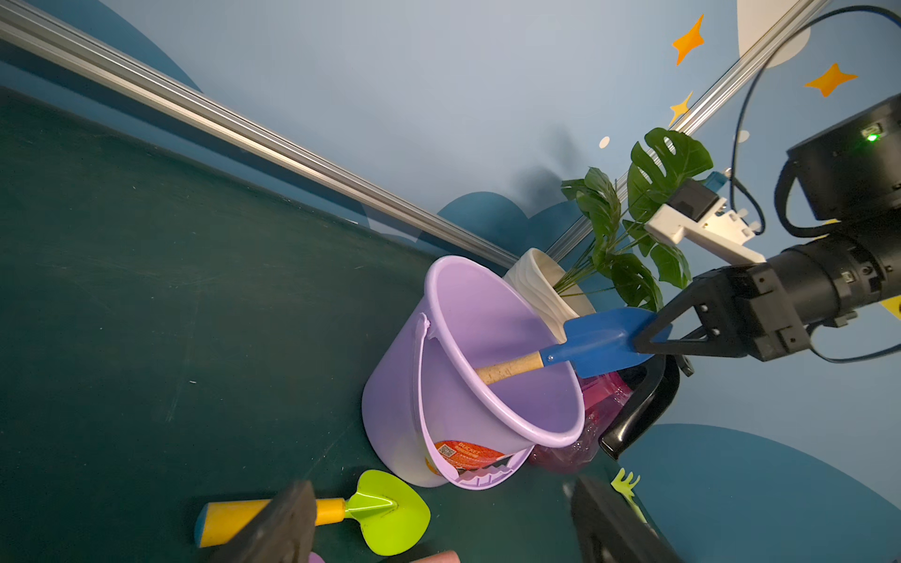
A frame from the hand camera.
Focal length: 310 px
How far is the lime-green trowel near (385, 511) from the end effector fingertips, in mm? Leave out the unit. 235
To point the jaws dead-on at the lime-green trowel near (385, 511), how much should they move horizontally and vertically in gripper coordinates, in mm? 53 to the left, then 198 down
